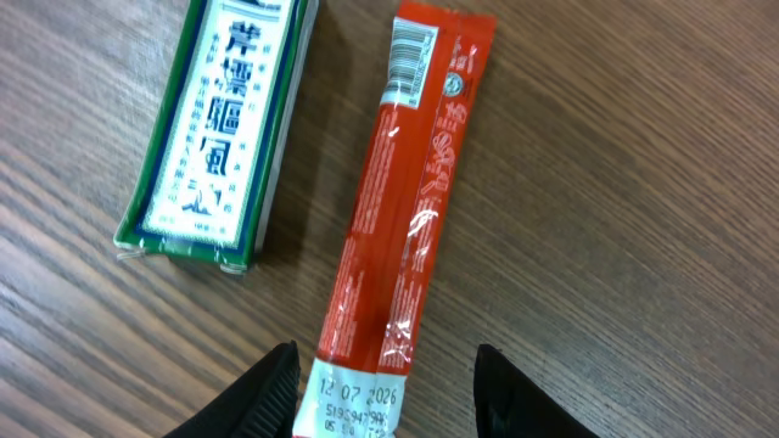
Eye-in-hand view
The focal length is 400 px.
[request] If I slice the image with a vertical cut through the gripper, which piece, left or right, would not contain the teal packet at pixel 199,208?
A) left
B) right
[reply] B
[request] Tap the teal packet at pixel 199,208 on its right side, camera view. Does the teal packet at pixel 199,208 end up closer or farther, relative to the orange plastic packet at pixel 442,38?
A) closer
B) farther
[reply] B
